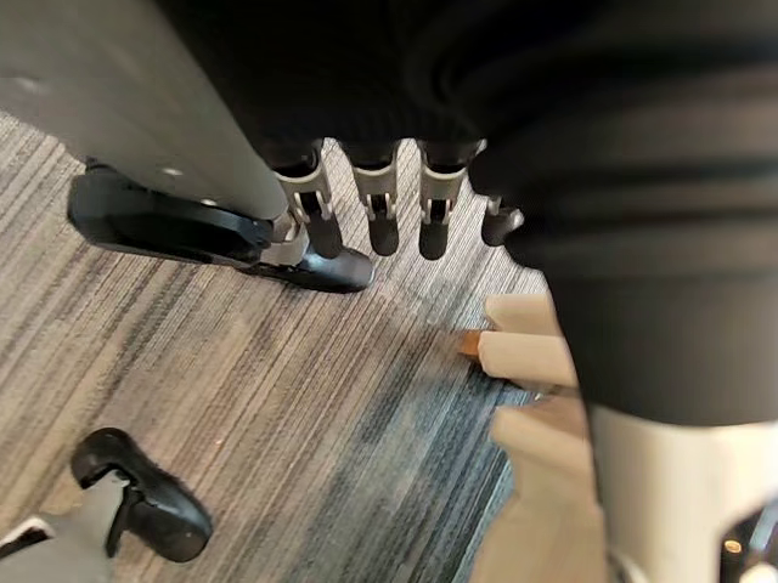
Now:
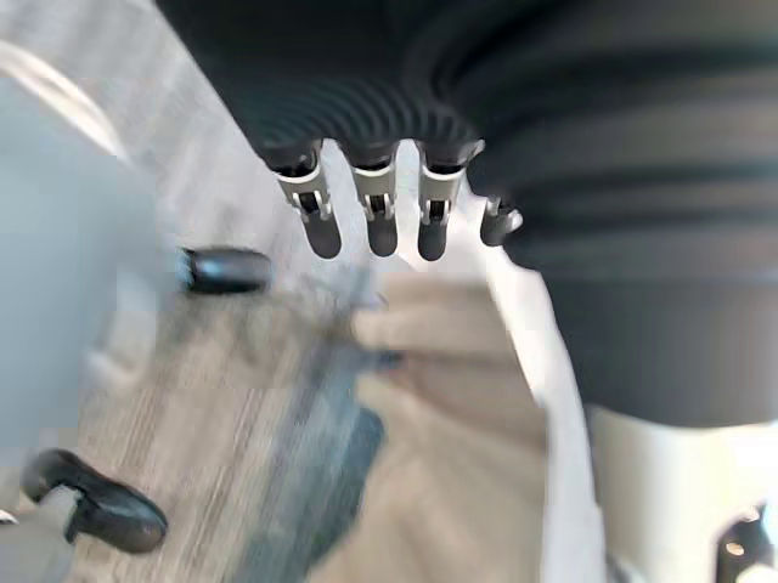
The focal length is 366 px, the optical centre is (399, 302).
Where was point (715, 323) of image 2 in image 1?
on the gripper
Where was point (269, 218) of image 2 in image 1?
hidden
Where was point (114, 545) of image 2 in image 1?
[151, 547]
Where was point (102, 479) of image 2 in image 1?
[154, 469]
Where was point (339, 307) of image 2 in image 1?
[430, 321]
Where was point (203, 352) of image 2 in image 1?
[286, 347]
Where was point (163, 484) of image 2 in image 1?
[216, 486]
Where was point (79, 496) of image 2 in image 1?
[128, 486]
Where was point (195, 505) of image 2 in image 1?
[244, 517]
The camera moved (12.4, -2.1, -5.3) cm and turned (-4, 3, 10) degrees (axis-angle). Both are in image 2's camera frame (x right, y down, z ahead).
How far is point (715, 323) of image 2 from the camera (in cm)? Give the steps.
In image 1: it moves with the camera, so can't triangulate
Depth ≈ 5.2 cm
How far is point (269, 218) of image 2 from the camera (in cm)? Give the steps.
In image 1: hidden, so can't triangulate
Depth ≈ 60.7 cm
